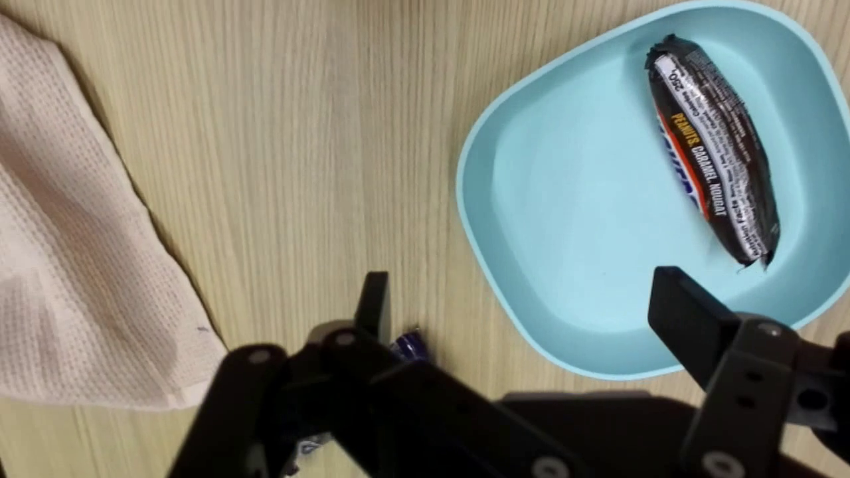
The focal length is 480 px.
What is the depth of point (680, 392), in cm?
31.7
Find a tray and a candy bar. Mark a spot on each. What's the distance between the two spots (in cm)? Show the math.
Tray: pixel (564, 200), depth: about 28.5 cm
Candy bar: pixel (716, 153), depth: about 23.8 cm
Offset in the image plane: about 6.5 cm
Depth offset = 28.5 - 23.8 = 4.7 cm
Straight-line distance = sqrt(offset in the image plane^2 + depth offset^2) = sqrt(6.5^2 + 4.7^2) = 8.0 cm
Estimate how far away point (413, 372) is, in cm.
9.2
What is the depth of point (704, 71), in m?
0.22
